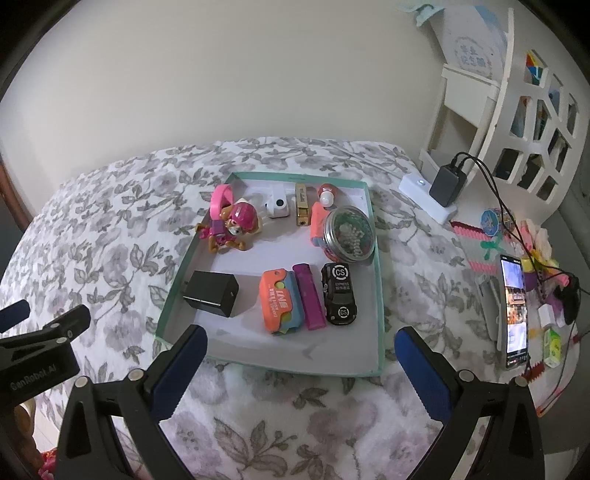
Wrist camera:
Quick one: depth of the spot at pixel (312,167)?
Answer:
Relative to the camera, the spot at pixel (312,167) sits at a depth of 16.7 inches.
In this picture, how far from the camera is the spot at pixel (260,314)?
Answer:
The spot at pixel (260,314) has a depth from the camera of 9.6 inches.
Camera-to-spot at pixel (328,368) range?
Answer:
The distance from the camera to the spot at pixel (328,368) is 8.2 inches.
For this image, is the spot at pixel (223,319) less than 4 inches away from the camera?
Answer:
no
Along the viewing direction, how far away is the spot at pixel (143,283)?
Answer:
Looking through the camera, the spot at pixel (143,283) is about 10.4 inches away.
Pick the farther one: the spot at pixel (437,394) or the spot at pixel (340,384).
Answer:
Of the spot at pixel (437,394) and the spot at pixel (340,384), the one sitting further away is the spot at pixel (340,384).
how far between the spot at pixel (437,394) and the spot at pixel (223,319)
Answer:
The estimated distance from the spot at pixel (223,319) to the spot at pixel (437,394) is 8.8 inches.
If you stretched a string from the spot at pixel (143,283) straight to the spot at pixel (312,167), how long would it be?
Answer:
The spot at pixel (143,283) and the spot at pixel (312,167) are 14.4 inches apart.
